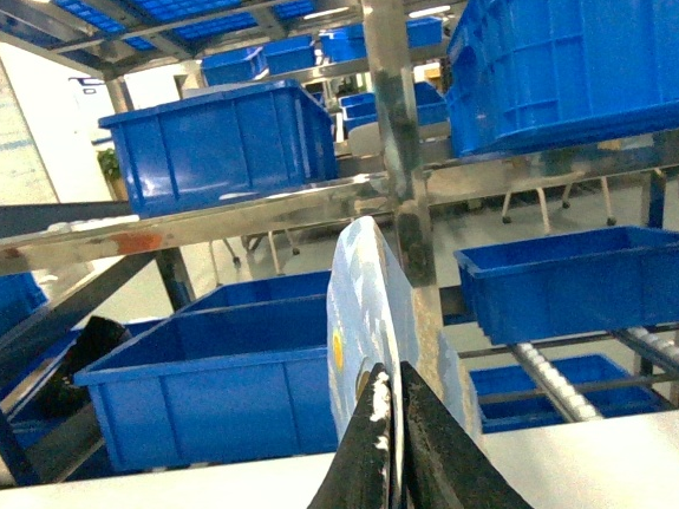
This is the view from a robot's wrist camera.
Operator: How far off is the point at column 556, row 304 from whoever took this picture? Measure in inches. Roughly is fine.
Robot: 39
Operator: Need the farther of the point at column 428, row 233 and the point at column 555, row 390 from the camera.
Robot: point at column 555, row 390
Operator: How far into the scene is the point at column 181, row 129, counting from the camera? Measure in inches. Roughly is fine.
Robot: 32
